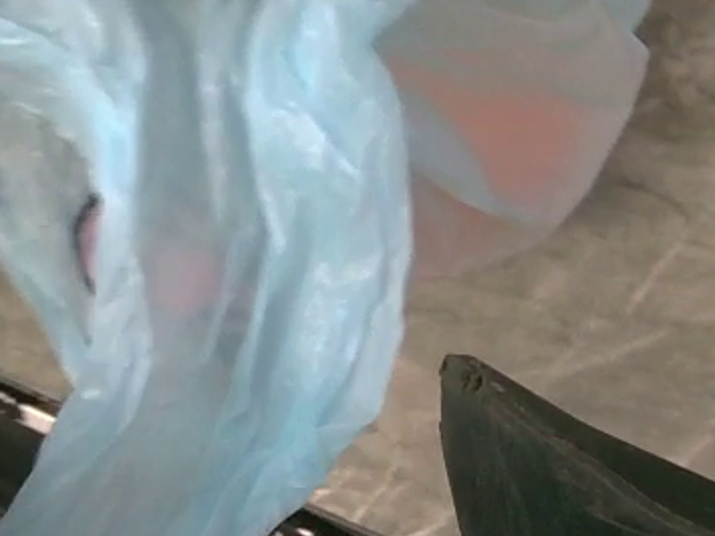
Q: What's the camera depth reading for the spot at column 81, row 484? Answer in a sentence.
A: Relative to the camera, the spot at column 81, row 484 sits at a depth of 14.7 centimeters.
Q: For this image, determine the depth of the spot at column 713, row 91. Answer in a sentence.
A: The photo places the spot at column 713, row 91 at a depth of 31.1 centimeters.
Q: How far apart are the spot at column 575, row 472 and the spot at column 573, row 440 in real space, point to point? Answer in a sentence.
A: A straight line from the spot at column 575, row 472 to the spot at column 573, row 440 would be 1.0 centimeters long.
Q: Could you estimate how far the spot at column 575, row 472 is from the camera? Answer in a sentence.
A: The camera is separated from the spot at column 575, row 472 by 9.7 centimeters.
